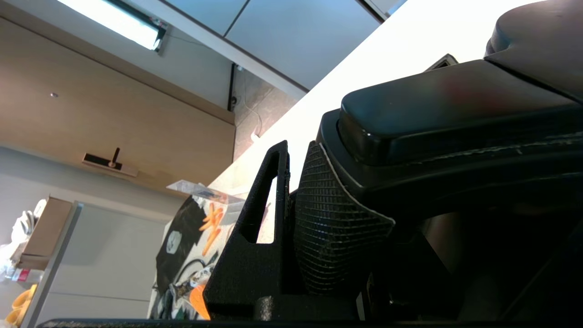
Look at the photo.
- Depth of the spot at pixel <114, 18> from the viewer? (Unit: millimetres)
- The spot at pixel <114, 18> sits about 3194mm away.
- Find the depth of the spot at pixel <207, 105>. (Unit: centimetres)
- It's roughly 324.6cm from the lens.
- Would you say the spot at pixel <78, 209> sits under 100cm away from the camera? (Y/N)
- N
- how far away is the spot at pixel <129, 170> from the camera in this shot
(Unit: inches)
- Depth: 90.2in.
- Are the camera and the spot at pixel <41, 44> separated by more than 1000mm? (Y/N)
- Y
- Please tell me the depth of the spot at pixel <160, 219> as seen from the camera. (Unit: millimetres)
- Close to 2146mm.
